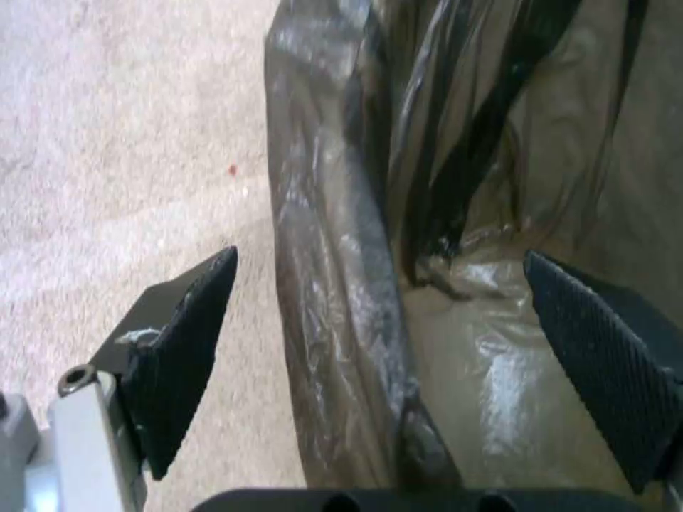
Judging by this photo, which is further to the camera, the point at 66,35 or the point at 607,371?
the point at 66,35

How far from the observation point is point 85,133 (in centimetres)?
37.5

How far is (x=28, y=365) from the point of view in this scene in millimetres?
288

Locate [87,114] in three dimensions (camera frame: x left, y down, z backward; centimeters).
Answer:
(28.1, -12.1, -38.4)

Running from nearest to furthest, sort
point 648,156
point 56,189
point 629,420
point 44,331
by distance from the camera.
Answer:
point 629,420
point 648,156
point 44,331
point 56,189

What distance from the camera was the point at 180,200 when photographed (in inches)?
13.93

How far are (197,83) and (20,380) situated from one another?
0.916 ft

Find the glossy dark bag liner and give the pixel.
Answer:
[341,214]

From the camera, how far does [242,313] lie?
316mm

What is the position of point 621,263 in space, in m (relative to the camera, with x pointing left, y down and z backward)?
(-0.189, 0.002, -0.233)

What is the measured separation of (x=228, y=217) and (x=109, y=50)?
0.791 ft

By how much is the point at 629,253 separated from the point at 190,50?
0.47 m

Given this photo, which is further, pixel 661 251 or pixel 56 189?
pixel 56 189

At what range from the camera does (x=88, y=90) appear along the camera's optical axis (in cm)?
39.6

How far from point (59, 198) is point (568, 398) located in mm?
479

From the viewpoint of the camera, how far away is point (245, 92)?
410 mm

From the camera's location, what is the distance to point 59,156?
14.28 inches

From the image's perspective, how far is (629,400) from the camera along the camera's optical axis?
0.08 meters
